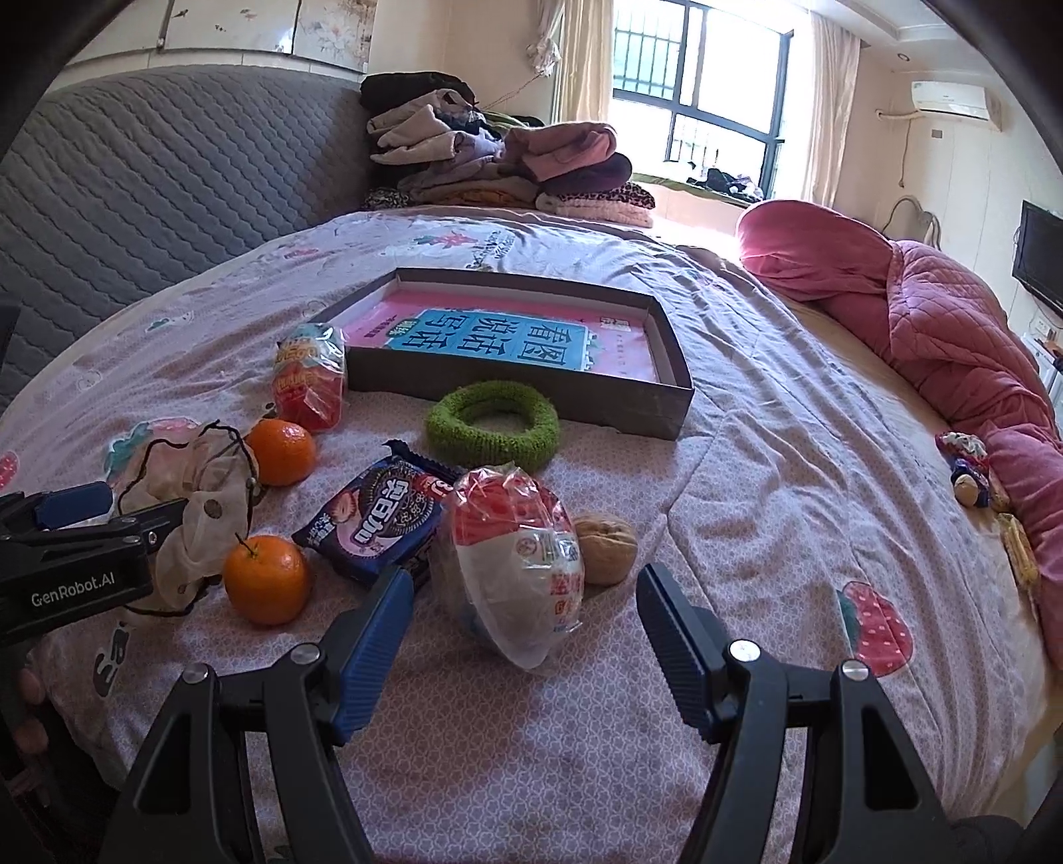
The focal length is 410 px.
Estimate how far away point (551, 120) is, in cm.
199.6
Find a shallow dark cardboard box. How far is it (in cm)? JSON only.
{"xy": [598, 396], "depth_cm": 24.9}
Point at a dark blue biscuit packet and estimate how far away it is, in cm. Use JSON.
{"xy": [379, 524], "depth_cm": 15.6}
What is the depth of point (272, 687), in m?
0.059
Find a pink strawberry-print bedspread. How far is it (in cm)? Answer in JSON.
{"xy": [763, 478], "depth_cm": 22.6}
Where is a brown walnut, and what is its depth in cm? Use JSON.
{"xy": [604, 547], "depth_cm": 15.6}
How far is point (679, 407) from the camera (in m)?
0.246
